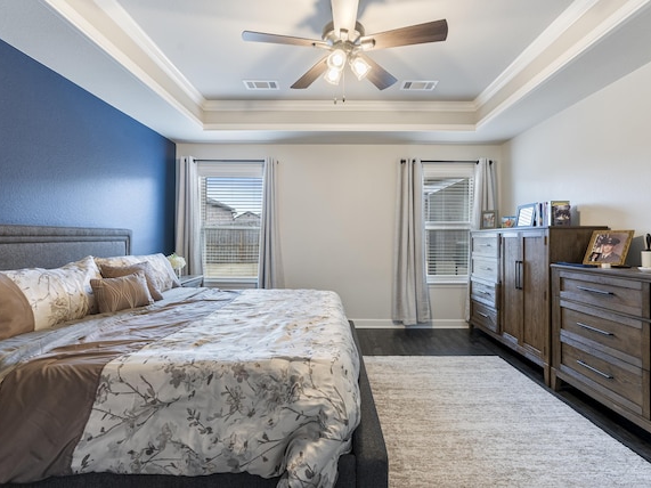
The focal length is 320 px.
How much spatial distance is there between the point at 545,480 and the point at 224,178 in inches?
170

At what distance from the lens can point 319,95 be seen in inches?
140

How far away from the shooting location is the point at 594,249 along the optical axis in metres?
2.50

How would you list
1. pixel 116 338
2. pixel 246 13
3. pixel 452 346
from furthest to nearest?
pixel 452 346 → pixel 246 13 → pixel 116 338

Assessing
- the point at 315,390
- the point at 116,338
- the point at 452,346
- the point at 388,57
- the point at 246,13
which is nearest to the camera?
the point at 315,390

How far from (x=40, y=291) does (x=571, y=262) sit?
3741 millimetres

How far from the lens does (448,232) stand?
14.4 ft

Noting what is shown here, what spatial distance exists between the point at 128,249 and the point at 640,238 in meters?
4.49

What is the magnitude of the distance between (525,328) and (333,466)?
8.59 ft

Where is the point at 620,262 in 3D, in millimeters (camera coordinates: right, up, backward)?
(2176, -140, -2301)

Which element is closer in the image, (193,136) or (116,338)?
(116,338)

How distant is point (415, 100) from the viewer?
3655mm

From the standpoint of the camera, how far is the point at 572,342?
7.66 feet

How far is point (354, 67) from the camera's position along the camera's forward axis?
88.6 inches

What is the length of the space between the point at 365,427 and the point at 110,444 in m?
0.94

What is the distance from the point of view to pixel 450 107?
3.74 meters

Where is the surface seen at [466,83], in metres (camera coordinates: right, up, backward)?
(1.48, 1.67, -3.29)

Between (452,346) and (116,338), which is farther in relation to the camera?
(452,346)

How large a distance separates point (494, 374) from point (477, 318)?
1.23m

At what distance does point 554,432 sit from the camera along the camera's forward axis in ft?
6.25

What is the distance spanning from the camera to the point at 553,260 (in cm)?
259

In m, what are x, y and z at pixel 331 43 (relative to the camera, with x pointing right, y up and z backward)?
(0.04, 1.35, -2.15)

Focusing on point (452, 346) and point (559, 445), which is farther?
point (452, 346)
